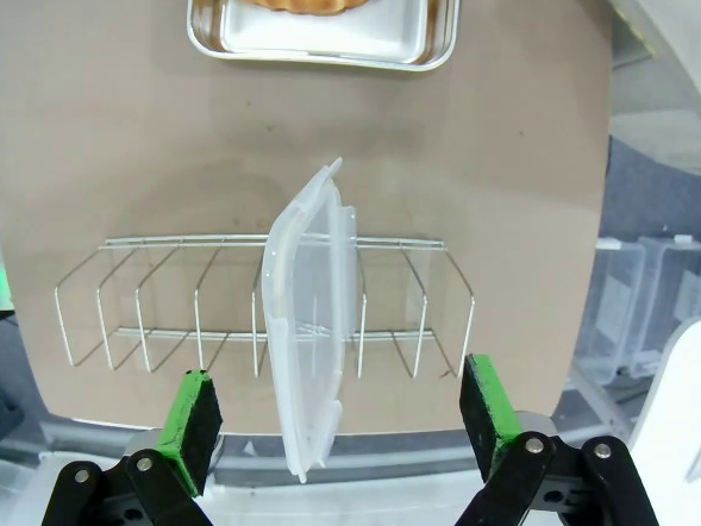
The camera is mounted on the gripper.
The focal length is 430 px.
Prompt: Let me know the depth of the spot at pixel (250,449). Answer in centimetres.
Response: 157.1 centimetres or so.

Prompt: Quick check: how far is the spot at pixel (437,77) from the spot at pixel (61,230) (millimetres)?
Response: About 370 millimetres apart.

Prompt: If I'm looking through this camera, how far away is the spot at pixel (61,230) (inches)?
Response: 13.8 inches.

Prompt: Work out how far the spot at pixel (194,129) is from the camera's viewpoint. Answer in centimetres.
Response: 33.5 centimetres from the camera.

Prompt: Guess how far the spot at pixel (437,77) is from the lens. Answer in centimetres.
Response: It's 33.0 centimetres away.

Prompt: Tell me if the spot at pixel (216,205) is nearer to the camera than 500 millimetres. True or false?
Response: True

